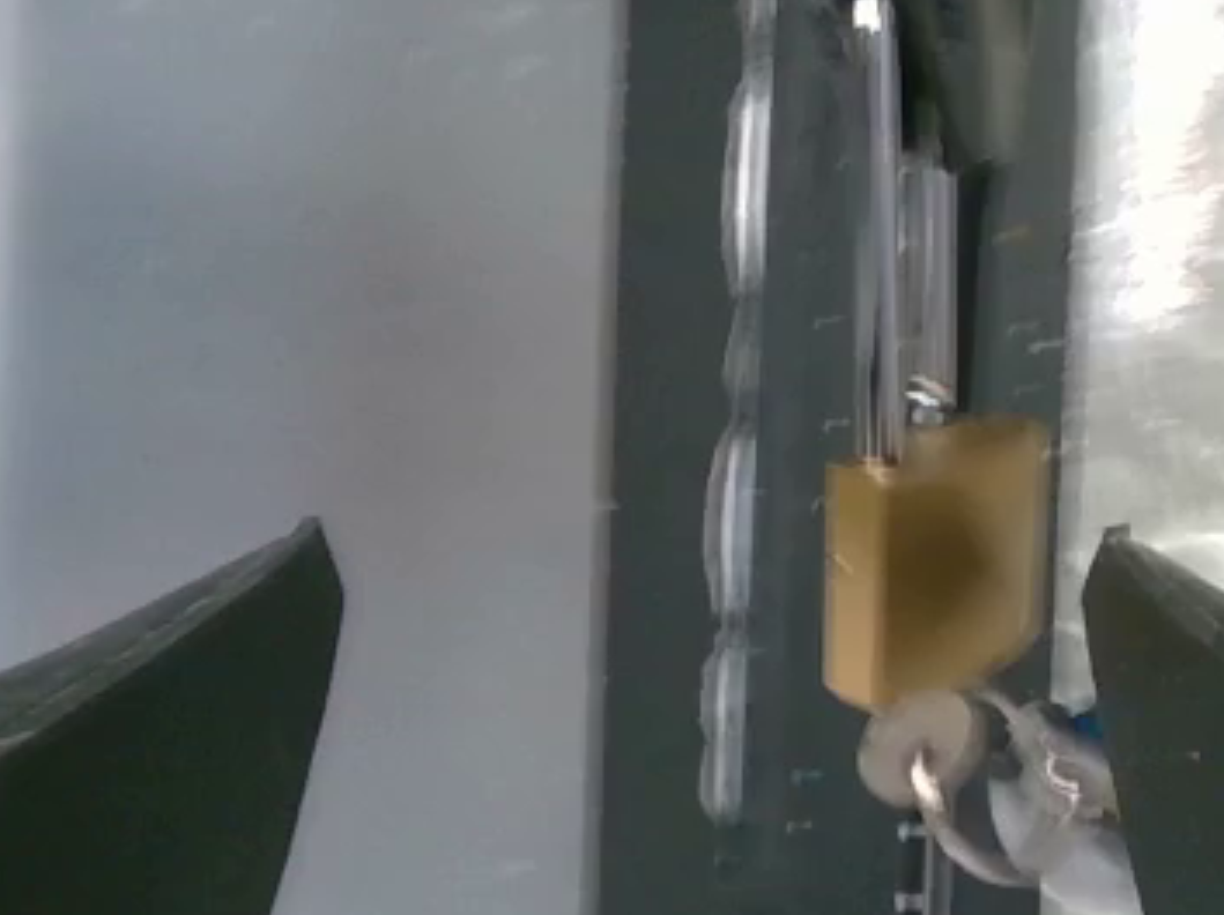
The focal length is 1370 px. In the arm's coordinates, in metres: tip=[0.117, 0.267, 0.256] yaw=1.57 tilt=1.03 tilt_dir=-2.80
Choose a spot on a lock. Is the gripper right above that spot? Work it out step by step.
Lock: at (941, 514)
Where the gripper would land: (1200, 528)
Error right in the picture ≈ 0.025 m (measured in the arm's xy plane; from this camera angle, the point appears left of the landing spot)
Error up in the picture ≈ 0.006 m
Picture right, in the arm's axes = (cos(yaw), sin(yaw)) = (cos(1.57), sin(1.57)) = (0.001, 1.000)
Picture up, in the arm's axes = (-sin(yaw), cos(yaw)) = (-1.000, 0.001)
Move = error right × picture right + error up × picture up = 0.025 × (0.001, 1.000) + 0.006 × (-1.000, 0.001) = (-0.006, 0.025) m
Goal = tip + move = (0.117, 0.267) + (-0.006, 0.025) = (0.111, 0.292) m
Length of the move = √((-0.006)² + 0.025²) = 0.026 m
Lined up (within 0.02 m)? 0.026 ≥ 0.02, so no
